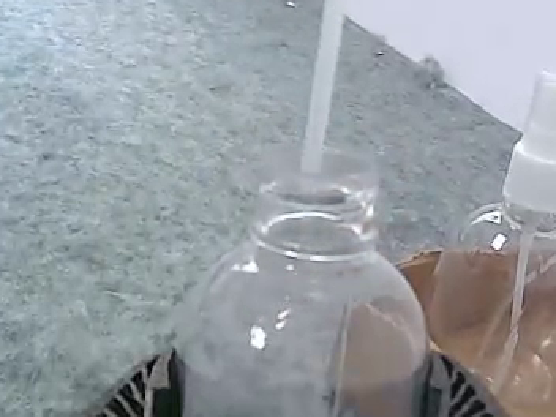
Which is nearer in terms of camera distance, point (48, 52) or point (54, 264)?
point (54, 264)

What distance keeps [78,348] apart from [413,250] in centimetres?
18.6

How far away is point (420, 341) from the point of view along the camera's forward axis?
5.00 inches

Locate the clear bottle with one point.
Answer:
[308,367]

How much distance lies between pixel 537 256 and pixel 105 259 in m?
0.186

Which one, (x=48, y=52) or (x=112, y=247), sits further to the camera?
(x=48, y=52)

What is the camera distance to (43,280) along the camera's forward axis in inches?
11.88

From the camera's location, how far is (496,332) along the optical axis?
0.805 feet

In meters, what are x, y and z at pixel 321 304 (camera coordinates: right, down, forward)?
(0.007, 0.016, 0.119)

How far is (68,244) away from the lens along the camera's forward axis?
12.70 inches

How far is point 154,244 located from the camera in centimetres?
33.6

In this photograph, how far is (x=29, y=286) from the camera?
29.7 centimetres

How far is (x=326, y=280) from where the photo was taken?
12.0cm

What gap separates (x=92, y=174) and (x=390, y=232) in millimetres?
161

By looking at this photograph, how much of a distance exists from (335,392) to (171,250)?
22.4 cm

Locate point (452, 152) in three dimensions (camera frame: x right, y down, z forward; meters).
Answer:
(0.122, -0.039, 0.493)

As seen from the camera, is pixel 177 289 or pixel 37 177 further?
pixel 37 177

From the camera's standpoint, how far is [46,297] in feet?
0.965
